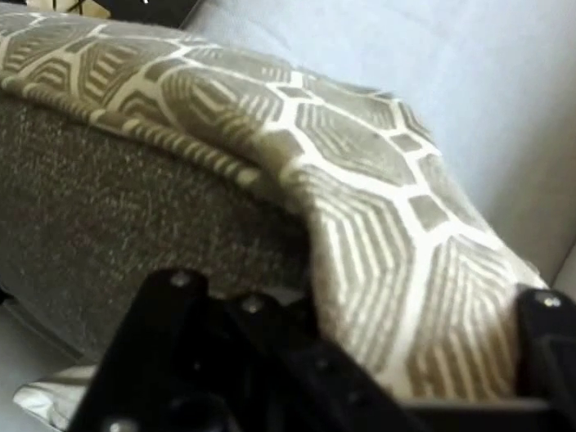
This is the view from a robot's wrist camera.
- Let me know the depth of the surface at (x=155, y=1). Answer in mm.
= 1240
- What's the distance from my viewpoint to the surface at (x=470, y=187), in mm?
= 802
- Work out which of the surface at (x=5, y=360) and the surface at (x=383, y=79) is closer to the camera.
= surface at (x=5, y=360)
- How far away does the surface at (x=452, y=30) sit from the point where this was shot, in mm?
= 844
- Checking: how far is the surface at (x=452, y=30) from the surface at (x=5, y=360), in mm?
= 702
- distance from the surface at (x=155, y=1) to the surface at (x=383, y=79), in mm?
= 642
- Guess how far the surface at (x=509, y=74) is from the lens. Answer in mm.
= 844
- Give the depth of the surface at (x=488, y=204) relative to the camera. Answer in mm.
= 800
